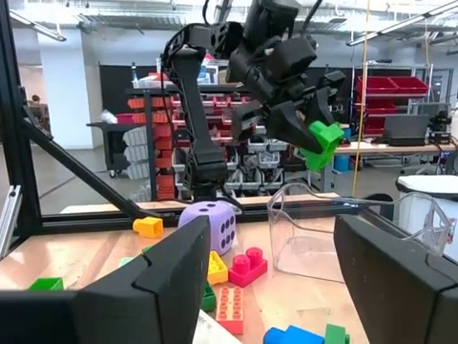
camera-to-green brick @ (x=40, y=283) distance: 0.396 m
end effector line-up move for the green brick @ (x=40, y=283): left 0.273 m, then down 0.218 m
